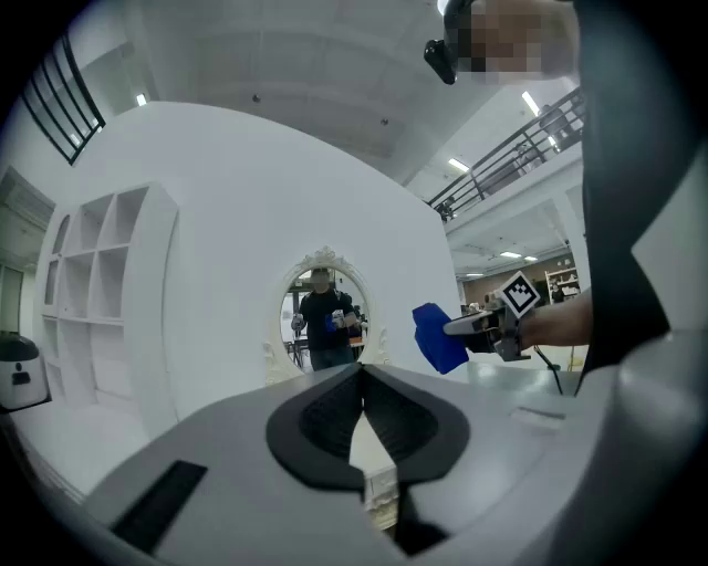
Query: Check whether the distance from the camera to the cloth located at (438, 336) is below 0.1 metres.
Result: No
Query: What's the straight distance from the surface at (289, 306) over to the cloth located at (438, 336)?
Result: Roughly 0.709 metres
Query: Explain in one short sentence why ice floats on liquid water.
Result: Ice floats because it is less dense than liquid water.
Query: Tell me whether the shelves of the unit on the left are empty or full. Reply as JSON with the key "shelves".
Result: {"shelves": "empty"}
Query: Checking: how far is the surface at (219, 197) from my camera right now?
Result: Roughly 0.720 metres
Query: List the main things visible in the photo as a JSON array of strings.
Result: ["oval mirror with ornate frame", "white shelving unit", "blue object", "black and white square marker", "gripper", "person's arm", "railing", "ceiling lights"]
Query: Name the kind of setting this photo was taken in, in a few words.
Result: A large indoor room with white walls
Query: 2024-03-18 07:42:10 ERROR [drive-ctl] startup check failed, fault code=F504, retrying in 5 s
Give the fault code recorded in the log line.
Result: F504
